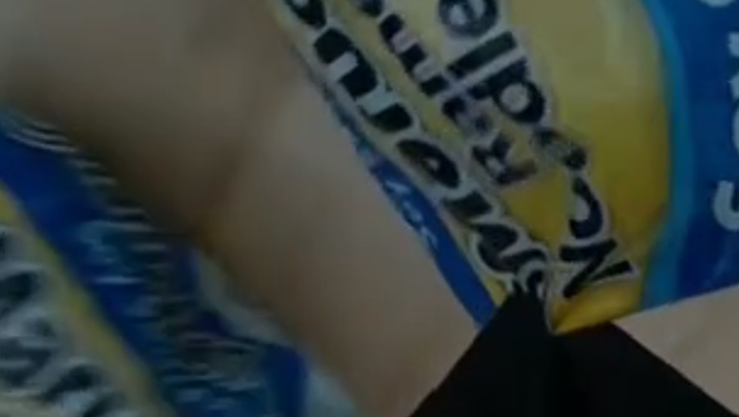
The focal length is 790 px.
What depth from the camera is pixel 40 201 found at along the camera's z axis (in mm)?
130

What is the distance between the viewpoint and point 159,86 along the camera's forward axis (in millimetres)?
138

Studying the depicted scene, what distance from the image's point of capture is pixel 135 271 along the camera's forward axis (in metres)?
0.134

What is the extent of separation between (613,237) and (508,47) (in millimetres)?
24

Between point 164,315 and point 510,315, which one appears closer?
point 510,315

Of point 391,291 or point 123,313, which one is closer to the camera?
point 123,313

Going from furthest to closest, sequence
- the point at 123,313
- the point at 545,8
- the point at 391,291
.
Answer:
the point at 391,291, the point at 123,313, the point at 545,8

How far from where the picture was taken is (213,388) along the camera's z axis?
0.429ft

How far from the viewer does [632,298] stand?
89 mm

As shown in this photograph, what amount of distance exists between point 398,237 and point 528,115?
0.066 metres

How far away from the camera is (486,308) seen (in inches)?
3.81

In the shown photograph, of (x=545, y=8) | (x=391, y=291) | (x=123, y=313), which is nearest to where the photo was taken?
(x=545, y=8)

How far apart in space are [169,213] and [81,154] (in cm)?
1.8

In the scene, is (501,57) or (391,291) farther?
(391,291)

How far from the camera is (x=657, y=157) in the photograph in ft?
0.271

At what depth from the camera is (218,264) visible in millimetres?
154

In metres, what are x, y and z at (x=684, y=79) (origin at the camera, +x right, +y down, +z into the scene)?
(0.033, -0.014, 0.080)

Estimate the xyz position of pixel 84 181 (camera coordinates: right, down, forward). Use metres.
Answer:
(-0.046, -0.004, 0.137)

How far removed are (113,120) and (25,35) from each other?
0.062 ft

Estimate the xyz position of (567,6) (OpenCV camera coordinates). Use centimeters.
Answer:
(2.1, -2.1, 8.0)

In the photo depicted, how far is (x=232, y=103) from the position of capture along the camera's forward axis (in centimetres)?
13.8

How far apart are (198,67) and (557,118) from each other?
0.072 metres
